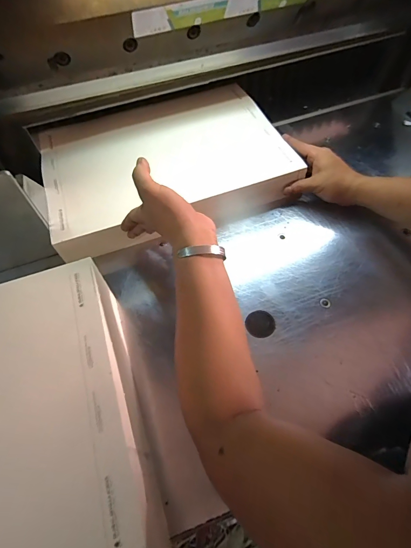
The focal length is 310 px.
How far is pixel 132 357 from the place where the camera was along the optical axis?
0.43 meters

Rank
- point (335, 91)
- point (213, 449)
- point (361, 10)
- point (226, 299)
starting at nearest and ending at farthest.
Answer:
point (213, 449), point (226, 299), point (361, 10), point (335, 91)

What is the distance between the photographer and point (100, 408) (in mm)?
298

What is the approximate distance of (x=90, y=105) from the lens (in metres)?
0.55

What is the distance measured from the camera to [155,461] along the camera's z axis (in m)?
0.37

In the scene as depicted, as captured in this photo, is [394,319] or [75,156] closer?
[394,319]

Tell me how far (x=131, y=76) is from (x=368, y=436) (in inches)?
24.28

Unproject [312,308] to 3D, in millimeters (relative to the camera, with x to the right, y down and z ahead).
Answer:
(156, 50, 455)

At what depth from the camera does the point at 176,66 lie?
53.1 centimetres

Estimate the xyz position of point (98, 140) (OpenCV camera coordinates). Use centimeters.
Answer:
(-20.8, -25.9, 60.8)

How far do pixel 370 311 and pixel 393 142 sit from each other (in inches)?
15.45

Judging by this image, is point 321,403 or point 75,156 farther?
point 75,156

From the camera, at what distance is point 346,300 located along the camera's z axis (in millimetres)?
457

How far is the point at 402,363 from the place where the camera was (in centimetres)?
40.0

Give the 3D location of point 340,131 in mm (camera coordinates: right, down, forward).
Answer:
(372, -393, 862)

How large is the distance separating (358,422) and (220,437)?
18.1cm

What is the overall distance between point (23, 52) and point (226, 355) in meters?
0.47

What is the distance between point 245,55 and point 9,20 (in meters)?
0.37

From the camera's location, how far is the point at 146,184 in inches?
14.70

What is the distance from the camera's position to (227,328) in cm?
34.5

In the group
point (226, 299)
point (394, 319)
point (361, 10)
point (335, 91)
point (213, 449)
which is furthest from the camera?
point (335, 91)

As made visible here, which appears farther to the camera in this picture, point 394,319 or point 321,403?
point 394,319

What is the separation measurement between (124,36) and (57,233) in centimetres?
30.0
